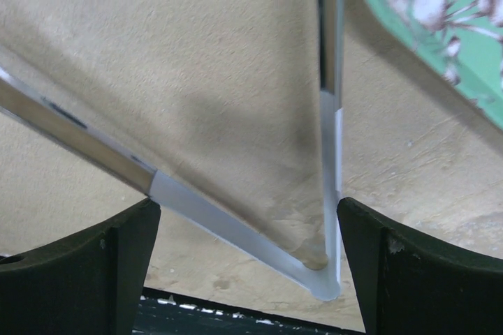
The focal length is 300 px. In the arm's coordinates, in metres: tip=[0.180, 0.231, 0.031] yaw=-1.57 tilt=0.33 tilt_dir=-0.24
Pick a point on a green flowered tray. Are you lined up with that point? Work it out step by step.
Green flowered tray: at (475, 38)
Spot straight below the gripper: (245, 178)
Gap right in the image ≈ 0.102 m
Gap up in the image ≈ 0.072 m
Image right, in the arm's axes = (cos(yaw), sin(yaw)) = (cos(-1.57), sin(-1.57)) = (0.001, -1.000)
Image up, in the arm's axes = (-sin(yaw), cos(yaw)) = (1.000, 0.001)
Move = gap right × image right + gap up × image up = 0.102 × (0.001, -1.000) + 0.072 × (1.000, 0.001) = (0.072, -0.102) m
Target = tip + move = (0.180, 0.231) + (0.072, -0.102) = (0.252, 0.129) m
Length of the move = √(0.072² + (-0.102)²) = 0.125 m
Lined up (within 0.02 m)? 0.125 ≥ 0.02, so no
